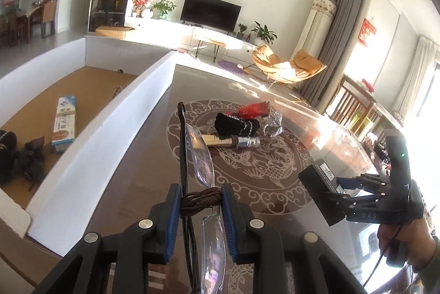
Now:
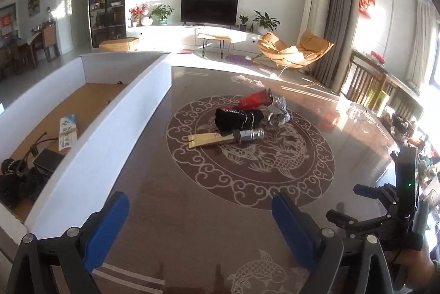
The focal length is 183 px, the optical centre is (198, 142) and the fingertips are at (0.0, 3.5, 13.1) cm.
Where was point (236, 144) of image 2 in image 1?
[233, 149]
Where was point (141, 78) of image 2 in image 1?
[151, 71]
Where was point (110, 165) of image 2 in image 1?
[114, 154]
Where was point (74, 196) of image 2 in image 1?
[81, 183]
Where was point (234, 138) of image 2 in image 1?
[232, 143]
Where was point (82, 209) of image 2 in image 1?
[84, 197]
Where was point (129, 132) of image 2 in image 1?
[133, 123]
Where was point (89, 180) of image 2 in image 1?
[95, 167]
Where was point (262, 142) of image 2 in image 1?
[255, 150]
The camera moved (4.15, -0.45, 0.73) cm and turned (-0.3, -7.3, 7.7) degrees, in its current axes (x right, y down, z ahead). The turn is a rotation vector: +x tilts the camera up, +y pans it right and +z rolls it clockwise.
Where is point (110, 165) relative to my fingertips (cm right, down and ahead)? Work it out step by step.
In image 1: (114, 154)
Lens distortion: small
Corrected for the turn = (114, 154) rotated by (0.3, 7.3, -7.7) degrees = (143, 162)
Parallax in x = 143 - 110 = 33 px
Pixels from centre = 143 - 198 = -55 px
Depth = (focal length * move right - pixels from centre * move ahead) / parallax = (183 * 4.15 - (-55) * 0.73) / 33 = (759.45 - (-40.15)) / 33 = 799.6 / 33 = 24.2 cm
Right of the camera ≈ -12.6 cm
Down from the camera ≈ 3.4 cm
Offset = (right, down, depth) - fingertips = (-12.6, 3.4, 24.2) - (0.0, 3.5, 13.1) = (-12.6, -0.1, 11.1) cm
Would the fingertips close on that exact spot? no
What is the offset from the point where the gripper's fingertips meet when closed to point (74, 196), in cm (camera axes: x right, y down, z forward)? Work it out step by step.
In image 1: (81, 183)
Lens distortion: too large to triangulate
Depth ≈ 15.3 cm
Right of the camera ≈ -12.8 cm
Down from the camera ≈ 5.6 cm
Offset = (right, down, depth) - fingertips = (-12.8, 5.6, 15.3) - (0.0, 3.5, 13.1) = (-12.8, 2.1, 2.2) cm
Would the fingertips close on that exact spot? no
